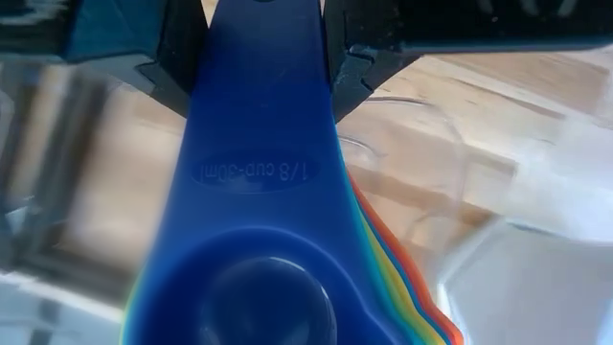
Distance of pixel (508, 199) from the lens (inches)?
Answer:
about 9.6in
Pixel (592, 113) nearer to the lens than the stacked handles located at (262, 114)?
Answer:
no
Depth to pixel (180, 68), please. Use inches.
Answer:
about 2.7in
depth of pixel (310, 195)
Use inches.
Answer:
about 2.6in
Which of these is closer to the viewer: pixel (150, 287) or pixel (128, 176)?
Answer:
pixel (150, 287)
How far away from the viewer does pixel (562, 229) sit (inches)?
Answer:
about 9.6in
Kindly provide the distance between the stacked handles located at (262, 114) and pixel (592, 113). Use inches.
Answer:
about 11.5in
